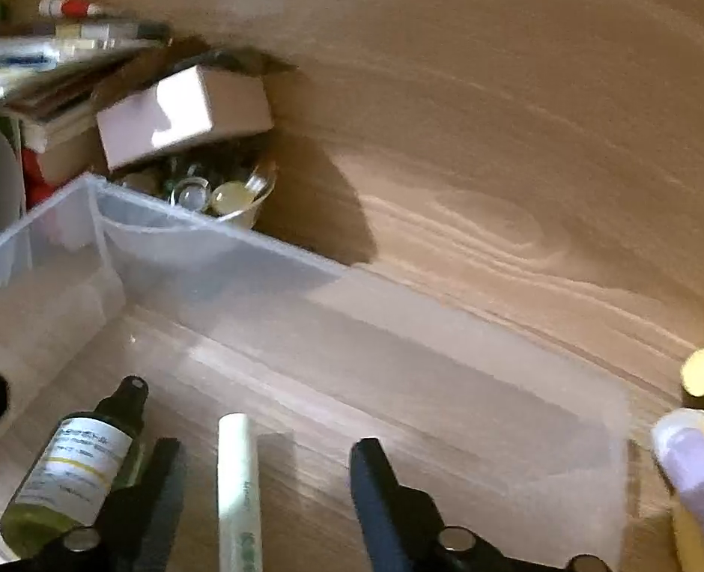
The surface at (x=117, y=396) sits 16.3 cm from the camera.
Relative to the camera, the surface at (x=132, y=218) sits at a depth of 19.7 cm.
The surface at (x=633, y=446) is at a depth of 22.9 cm.
